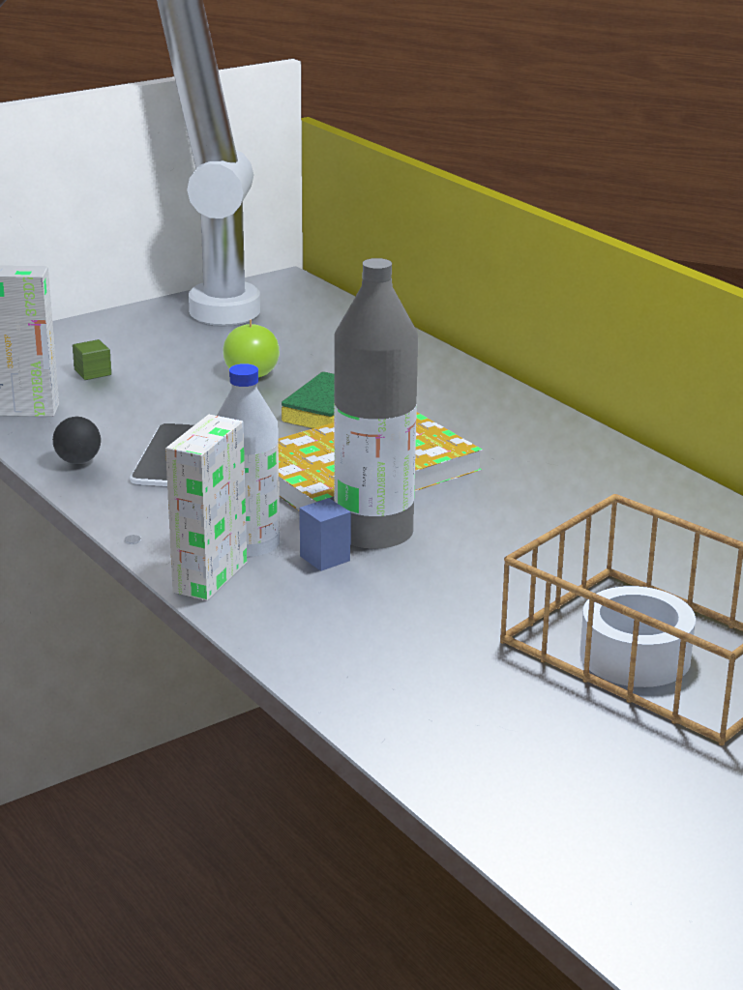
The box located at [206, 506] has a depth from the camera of 172cm.
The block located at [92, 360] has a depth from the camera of 225cm.
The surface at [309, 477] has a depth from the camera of 195cm.
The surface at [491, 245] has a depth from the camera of 227cm.
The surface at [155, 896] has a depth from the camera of 254cm.
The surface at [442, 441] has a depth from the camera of 204cm.
